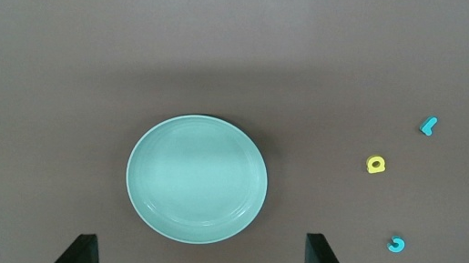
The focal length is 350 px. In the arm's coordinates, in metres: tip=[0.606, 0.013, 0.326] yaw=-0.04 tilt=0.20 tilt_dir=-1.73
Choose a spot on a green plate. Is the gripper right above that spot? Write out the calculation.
Green plate: pixel (197, 172)
Spot straight below the gripper: (222, 85)
Error right in the image ≈ -0.039 m
Error up in the image ≈ -0.126 m
Image right, in the arm's axes = (cos(yaw), sin(yaw)) = (cos(-0.04), sin(-0.04)) = (0.999, -0.040)
Image up, in the arm's axes = (-sin(yaw), cos(yaw)) = (0.040, 0.999)
Move = error right × image right + error up × image up = -0.039 × (0.999, -0.040) + (-0.126) × (0.040, 0.999) = (-0.044, -0.124) m
New position = tip + move = (0.606, 0.013) + (-0.044, -0.124) = (0.562, -0.111) m
Distance to move = √((-0.044)² + (-0.124)²) = 0.132 m
Lined up (within 0.02 m)? 0.132 ≥ 0.02, so no
